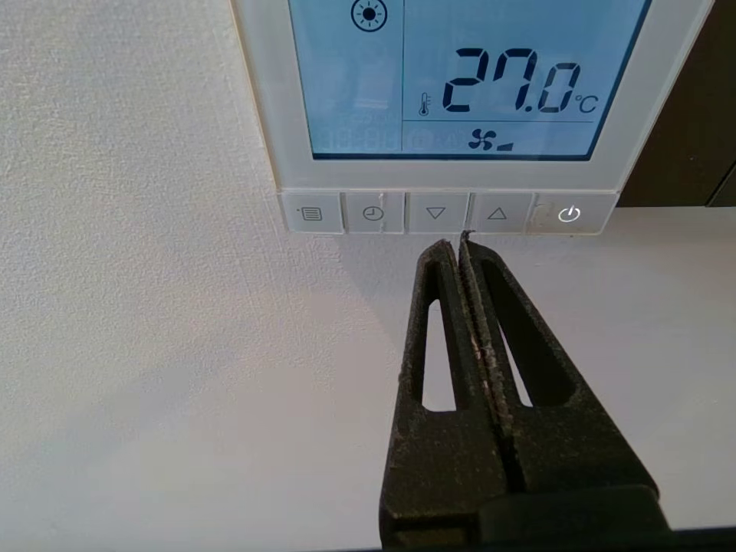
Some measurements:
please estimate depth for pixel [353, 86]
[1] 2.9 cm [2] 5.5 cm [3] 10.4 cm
3
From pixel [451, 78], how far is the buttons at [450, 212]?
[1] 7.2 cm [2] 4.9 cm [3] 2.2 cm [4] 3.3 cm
4
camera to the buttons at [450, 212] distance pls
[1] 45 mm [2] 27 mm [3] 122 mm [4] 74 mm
3
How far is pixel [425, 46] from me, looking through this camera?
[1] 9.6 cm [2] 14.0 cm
1
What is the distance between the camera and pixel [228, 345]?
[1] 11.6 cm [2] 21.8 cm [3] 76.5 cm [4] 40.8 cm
2
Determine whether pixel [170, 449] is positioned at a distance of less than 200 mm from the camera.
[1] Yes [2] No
2
